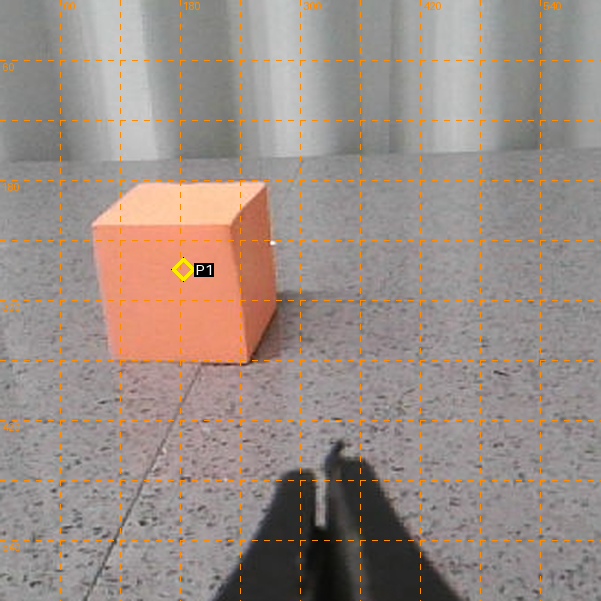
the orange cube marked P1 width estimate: 3 inches
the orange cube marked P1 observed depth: 14 inches
